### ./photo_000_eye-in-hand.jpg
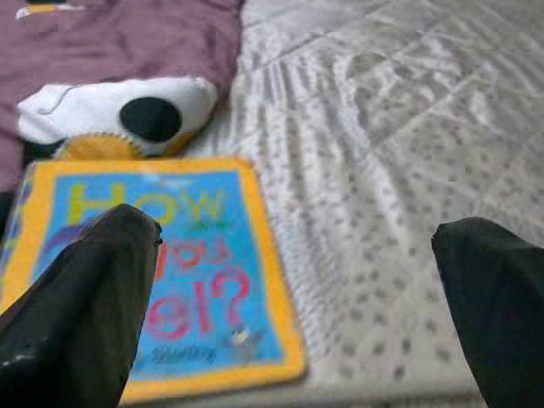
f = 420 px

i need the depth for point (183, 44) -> Estimated at 440 millimetres.
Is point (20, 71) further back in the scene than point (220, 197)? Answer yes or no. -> yes
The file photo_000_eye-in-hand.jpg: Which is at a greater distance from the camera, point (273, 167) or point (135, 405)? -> I'd go with point (273, 167).
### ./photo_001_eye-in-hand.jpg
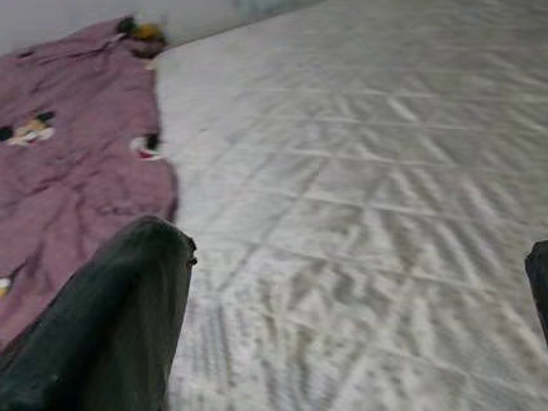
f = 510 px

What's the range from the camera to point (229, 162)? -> The camera is 811 millimetres from point (229, 162).
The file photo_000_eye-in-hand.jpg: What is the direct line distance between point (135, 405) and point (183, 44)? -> It's about 356 millimetres.
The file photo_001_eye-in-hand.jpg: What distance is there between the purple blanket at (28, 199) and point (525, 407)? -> It's about 766 millimetres.
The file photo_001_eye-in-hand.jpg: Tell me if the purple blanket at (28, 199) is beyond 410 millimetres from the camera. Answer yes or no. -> yes
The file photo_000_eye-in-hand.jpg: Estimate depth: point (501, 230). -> I'd estimate 84 millimetres.
